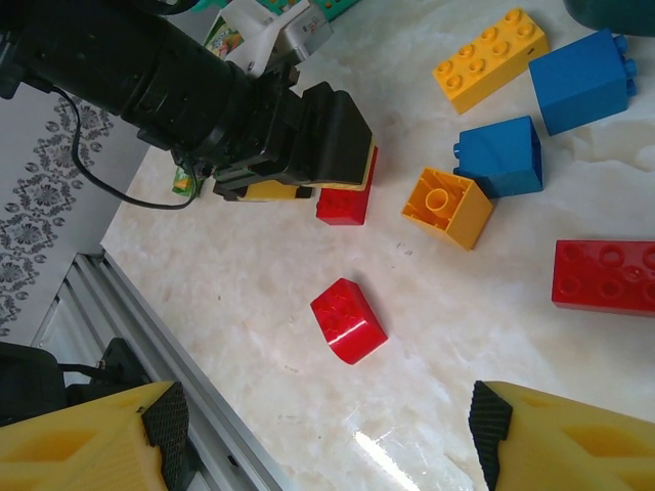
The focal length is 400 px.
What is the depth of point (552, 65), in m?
0.214
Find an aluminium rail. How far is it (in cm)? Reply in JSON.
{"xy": [154, 338], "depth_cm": 42.3}
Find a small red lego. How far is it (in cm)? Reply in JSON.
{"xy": [348, 319], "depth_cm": 25.8}
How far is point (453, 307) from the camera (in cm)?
24.1
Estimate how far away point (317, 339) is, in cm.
29.3
